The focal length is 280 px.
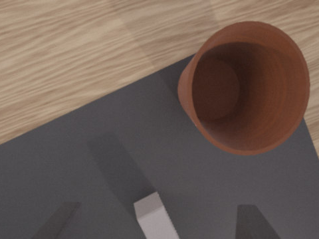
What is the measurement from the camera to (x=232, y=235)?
0.269m

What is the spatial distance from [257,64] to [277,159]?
104mm

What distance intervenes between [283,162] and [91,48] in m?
0.208

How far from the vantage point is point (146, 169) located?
247 millimetres

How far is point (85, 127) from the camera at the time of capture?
0.234 meters

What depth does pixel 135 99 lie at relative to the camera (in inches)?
9.40

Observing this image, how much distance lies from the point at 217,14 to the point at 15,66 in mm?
173

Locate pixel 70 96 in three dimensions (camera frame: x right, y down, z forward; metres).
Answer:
(-0.073, -0.019, 0.231)

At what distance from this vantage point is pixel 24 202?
232 millimetres

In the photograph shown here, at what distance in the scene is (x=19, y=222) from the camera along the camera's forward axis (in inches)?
9.17

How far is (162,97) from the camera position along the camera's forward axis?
0.243m

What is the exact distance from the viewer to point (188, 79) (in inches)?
6.61

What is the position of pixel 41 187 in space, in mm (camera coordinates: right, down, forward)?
(-98, 56, 233)

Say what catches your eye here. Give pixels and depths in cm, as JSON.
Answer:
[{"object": "cup", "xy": [246, 88], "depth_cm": 24.0}, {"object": "block", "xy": [154, 218], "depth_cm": 21.8}]

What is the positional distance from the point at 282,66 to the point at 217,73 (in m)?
0.062
